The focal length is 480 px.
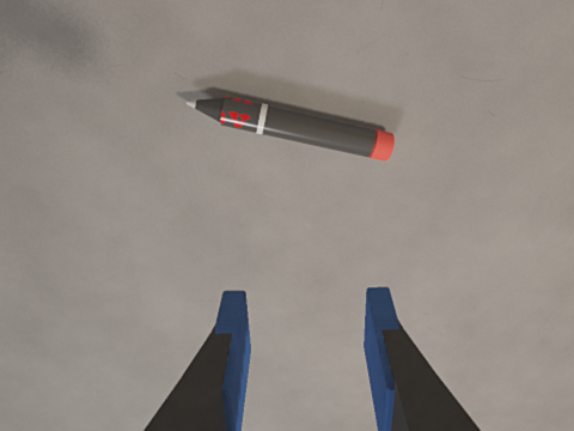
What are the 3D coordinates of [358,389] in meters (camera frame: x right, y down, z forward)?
(0.049, 0.119, 0.328)

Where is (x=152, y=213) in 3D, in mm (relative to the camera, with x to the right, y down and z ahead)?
(-72, -1, 262)

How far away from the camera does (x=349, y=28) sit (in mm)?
213

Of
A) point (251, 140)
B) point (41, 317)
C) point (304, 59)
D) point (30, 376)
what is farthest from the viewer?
point (30, 376)

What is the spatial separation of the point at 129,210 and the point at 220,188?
0.05 meters

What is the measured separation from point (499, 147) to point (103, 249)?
21.9cm

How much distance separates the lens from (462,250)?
270 millimetres

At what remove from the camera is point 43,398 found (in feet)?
1.10

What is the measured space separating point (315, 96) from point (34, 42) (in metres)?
0.13

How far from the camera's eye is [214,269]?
0.28m

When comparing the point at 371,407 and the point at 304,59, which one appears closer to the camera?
the point at 304,59

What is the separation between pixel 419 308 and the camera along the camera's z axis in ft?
0.96

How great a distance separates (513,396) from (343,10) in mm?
281

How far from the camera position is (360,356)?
1.024 ft

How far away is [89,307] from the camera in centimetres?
29.5

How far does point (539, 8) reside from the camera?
0.21 m

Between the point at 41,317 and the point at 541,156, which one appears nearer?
the point at 541,156
